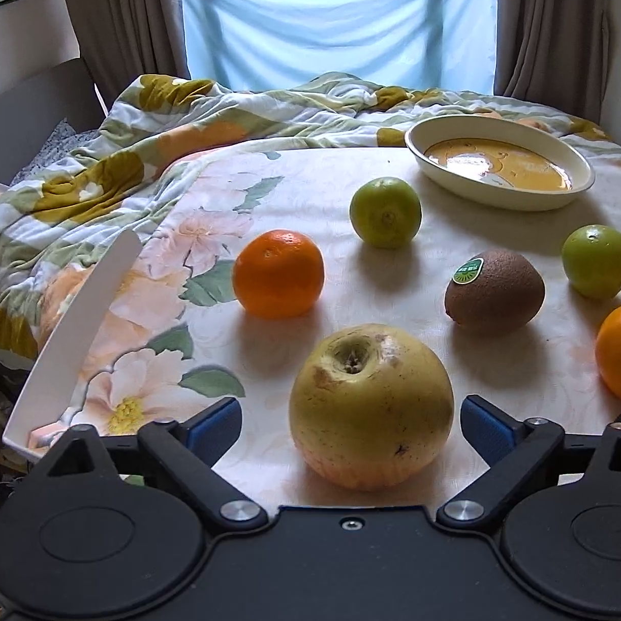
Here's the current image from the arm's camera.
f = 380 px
Input: Which side of the yellow apple, right or left from the camera's view, is nearer to the kiwi for a hand to reach in?
Output: Right
Input: A graduated filter darkens the photo progressively toward its bottom edge. Which of the kiwi or the yellow apple gets darkened more?
Output: The yellow apple
Input: Turn this picture upside down. Is the kiwi then on the right or left of the yellow apple?
Output: Left
Input: If the gripper traveled in a straight line from the camera to each object, which trip would be longer, the kiwi or the yellow apple?
Output: The kiwi
